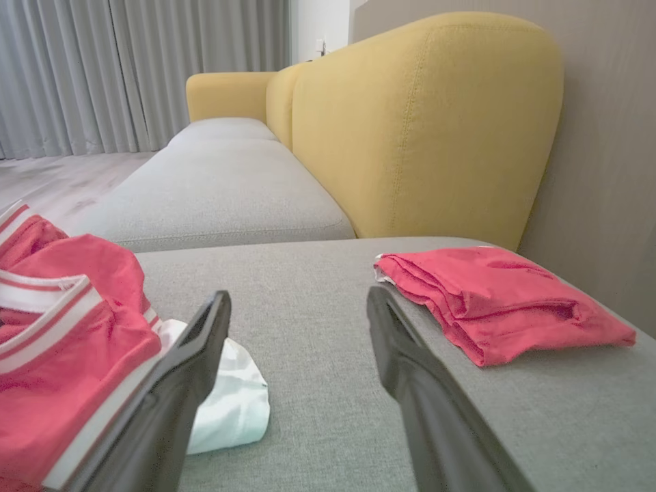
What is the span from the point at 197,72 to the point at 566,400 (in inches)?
151.02

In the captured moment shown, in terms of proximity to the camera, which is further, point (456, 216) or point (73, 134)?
point (73, 134)

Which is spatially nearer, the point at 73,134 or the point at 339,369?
the point at 339,369

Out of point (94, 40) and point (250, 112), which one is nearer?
point (250, 112)

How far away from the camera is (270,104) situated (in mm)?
2333

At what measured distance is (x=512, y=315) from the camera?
27.8cm

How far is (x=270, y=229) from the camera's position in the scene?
0.621 metres

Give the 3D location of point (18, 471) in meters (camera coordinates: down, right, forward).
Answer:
(0.099, -0.136, 0.123)

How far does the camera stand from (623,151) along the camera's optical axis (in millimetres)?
547

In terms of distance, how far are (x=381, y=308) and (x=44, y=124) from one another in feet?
14.023

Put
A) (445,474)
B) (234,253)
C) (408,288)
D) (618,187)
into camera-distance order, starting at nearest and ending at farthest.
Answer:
(445,474)
(408,288)
(234,253)
(618,187)

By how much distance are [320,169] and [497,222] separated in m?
0.527

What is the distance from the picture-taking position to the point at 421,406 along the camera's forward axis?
0.069m

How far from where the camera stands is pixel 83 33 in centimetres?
292.8

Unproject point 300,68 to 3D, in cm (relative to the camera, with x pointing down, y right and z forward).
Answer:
(-78.5, -12.6, 155.0)

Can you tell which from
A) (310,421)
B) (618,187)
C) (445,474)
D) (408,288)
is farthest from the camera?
(618,187)

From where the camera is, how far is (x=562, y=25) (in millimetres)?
635

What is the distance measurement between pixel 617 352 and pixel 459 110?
405 millimetres

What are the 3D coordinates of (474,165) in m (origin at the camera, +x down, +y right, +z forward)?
(-0.133, 0.244, 0.603)

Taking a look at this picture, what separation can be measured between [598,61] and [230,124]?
6.081 ft

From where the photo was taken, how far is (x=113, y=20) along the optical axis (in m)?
2.954

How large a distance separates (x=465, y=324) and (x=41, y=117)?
4.225 m

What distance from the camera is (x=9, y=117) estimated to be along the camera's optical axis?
297.9 centimetres
